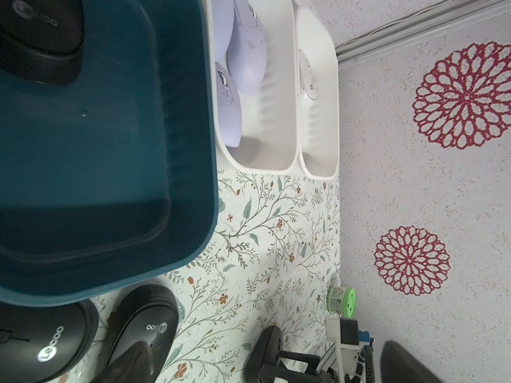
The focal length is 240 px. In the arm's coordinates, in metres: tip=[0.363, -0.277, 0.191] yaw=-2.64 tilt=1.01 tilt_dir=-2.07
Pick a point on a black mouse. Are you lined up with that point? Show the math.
Black mouse: at (144, 319)
Spot straight below the gripper: (93, 281)
Offset right in the image ≈ 0.034 m
Offset up in the image ≈ -0.037 m
Image right, in the arm's axes = (cos(yaw), sin(yaw)) = (cos(-2.64), sin(-2.64)) = (-0.877, -0.481)
Image up, in the arm's axes = (-sin(yaw), cos(yaw)) = (0.481, -0.877)
Move = offset right * image right + offset up * image up = 0.034 * (-0.877, -0.481) + (-0.037) * (0.481, -0.877) = (-0.048, 0.016) m
Goal = tip + move = (0.363, -0.277) + (-0.048, 0.016) = (0.315, -0.261) m
Distance to move = sqrt((-0.048)^2 + 0.016^2) = 0.051 m
Lined up (within 0.02 m)? 0.051 >= 0.02, so no
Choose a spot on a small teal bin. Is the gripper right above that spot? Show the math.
Small teal bin: at (79, 197)
Spot straight below the gripper: (93, 281)
Offset right in the image ≈ -0.010 m
Offset up in the image ≈ 0.066 m
Image right, in the arm's axes = (cos(yaw), sin(yaw)) = (cos(-2.64), sin(-2.64)) = (-0.877, -0.481)
Image up, in the arm's axes = (-sin(yaw), cos(yaw)) = (0.481, -0.877)
Move = offset right * image right + offset up * image up = -0.010 * (-0.877, -0.481) + 0.066 * (0.481, -0.877) = (0.041, -0.053) m
Goal = tip + move = (0.363, -0.277) + (0.041, -0.053) = (0.404, -0.330) m
Distance to move = sqrt(0.041^2 + (-0.053)^2) = 0.067 m
Lined up (within 0.02 m)? 0.067 >= 0.02, so no
